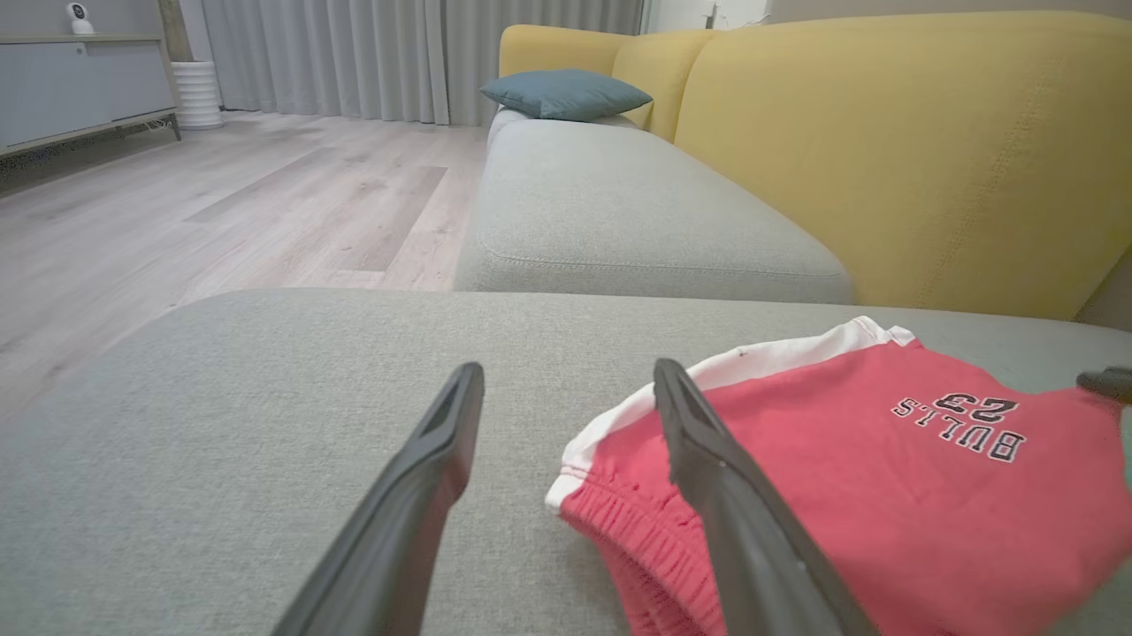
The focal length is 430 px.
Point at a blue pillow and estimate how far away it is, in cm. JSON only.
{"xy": [571, 94], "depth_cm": 147.1}
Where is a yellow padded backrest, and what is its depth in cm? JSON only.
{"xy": [925, 131], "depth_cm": 54.8}
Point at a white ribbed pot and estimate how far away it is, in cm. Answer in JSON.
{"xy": [195, 73], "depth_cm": 235.1}
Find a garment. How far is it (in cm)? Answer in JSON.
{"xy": [944, 475], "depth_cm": 19.6}
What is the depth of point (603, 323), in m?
0.340
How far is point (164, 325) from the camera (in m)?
0.314
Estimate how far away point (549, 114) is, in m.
1.428
